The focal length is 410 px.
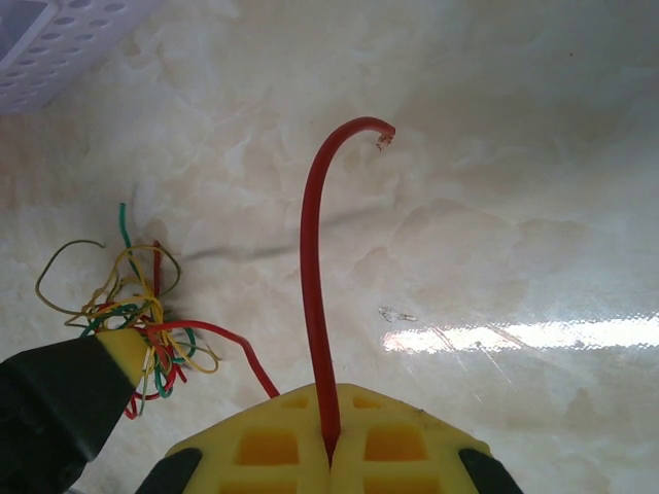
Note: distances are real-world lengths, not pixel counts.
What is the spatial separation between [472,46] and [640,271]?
86mm

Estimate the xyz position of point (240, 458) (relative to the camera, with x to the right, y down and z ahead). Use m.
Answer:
(-0.015, 0.034, 0.067)

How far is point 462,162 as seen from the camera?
0.456 feet

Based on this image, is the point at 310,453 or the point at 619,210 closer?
the point at 310,453

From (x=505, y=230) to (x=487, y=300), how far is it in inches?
1.10

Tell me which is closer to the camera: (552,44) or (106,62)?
(552,44)

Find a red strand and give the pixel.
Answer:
[311,279]

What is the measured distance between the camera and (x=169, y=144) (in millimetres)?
216

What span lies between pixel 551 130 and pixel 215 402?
25.5 centimetres

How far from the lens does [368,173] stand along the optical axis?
15.9 cm

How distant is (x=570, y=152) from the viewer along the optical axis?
121 millimetres

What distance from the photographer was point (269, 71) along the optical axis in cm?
16.8

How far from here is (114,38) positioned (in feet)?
0.665

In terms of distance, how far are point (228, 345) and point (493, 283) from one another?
164 millimetres

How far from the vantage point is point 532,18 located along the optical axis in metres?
0.116

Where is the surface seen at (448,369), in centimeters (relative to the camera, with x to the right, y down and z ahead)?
(5.0, 5.0, 16.9)

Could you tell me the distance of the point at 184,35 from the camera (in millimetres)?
186

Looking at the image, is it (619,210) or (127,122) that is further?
(127,122)
